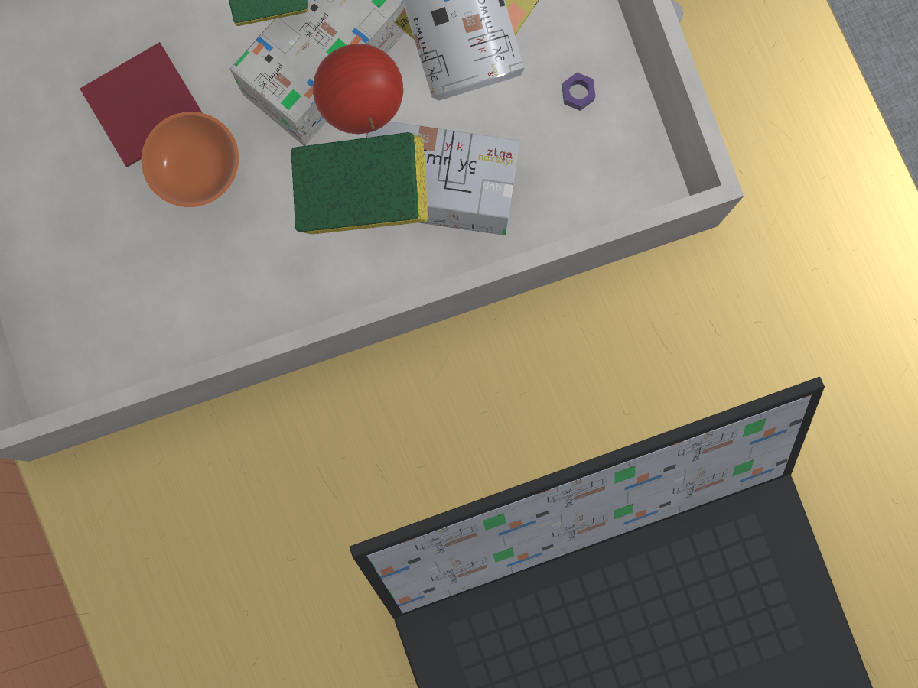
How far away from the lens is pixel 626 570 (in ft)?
3.999

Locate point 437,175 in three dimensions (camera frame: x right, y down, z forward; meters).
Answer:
(-0.017, -0.133, 1.192)

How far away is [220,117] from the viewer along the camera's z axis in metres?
1.272

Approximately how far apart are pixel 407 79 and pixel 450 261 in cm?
15.9

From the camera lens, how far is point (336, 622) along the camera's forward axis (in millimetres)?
1226

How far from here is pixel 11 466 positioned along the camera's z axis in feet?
4.816

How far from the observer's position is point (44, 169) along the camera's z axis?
4.156ft

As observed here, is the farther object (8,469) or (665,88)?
(8,469)

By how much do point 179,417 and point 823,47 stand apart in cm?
62.2

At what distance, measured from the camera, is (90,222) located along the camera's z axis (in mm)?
1261

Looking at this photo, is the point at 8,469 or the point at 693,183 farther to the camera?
the point at 8,469

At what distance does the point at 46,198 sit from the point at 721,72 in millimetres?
576

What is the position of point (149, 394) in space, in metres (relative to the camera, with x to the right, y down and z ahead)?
(-0.230, 0.037, 1.127)

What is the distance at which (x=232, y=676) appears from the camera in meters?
1.221

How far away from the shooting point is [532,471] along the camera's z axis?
1240mm

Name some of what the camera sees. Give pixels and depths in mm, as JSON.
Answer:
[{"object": "laptop", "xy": [630, 569], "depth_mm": 1218}, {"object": "sponge", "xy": [359, 183], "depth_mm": 1161}]

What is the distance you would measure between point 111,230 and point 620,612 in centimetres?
52.2
